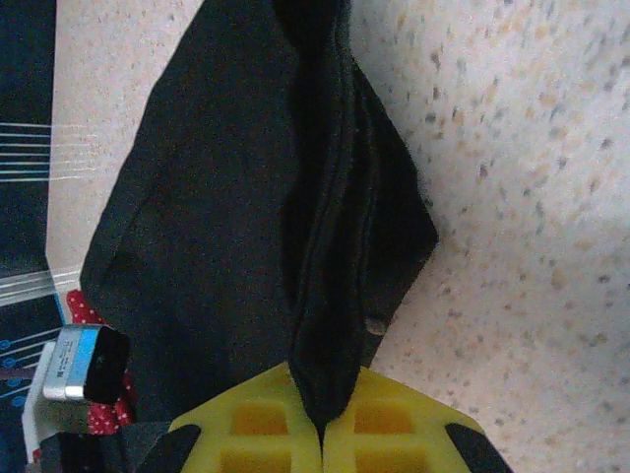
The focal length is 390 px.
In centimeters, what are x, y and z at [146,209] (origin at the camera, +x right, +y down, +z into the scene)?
(-11.4, -2.1, 25.7)

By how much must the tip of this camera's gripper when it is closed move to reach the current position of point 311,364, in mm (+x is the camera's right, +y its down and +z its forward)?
(-2, -13, -25)

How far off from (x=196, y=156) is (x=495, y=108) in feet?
0.501

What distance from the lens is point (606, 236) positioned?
0.085m

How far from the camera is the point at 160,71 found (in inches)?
9.22

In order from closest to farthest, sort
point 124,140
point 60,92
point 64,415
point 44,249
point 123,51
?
point 64,415
point 123,51
point 124,140
point 60,92
point 44,249

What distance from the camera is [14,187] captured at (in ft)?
1.836

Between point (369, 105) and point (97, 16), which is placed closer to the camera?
point (369, 105)

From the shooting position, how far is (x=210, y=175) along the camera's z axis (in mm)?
198

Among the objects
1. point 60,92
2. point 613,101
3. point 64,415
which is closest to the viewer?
point 613,101

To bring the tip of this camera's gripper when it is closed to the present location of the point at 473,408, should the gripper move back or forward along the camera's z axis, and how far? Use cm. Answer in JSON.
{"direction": "forward", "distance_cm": 2.4}

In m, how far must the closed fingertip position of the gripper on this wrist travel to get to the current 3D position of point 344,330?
0.028

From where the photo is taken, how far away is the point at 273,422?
71 millimetres

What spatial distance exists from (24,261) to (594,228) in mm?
889

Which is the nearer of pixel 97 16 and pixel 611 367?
pixel 611 367

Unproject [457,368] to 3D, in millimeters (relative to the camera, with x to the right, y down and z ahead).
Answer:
(44, 40, 119)

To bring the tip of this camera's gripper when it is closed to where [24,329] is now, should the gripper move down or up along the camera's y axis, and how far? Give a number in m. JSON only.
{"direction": "down", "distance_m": 0.139}

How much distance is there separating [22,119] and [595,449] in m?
0.610

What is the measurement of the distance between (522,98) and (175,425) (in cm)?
10.3

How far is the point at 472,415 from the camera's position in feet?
0.386

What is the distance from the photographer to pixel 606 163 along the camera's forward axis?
8.3cm

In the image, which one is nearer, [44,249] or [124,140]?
[124,140]

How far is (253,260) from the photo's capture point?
18.5cm

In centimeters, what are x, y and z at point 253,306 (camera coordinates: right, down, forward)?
(-3.1, 3.3, 19.2)

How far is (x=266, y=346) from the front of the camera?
0.622ft

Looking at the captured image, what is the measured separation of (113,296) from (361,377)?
0.994 ft
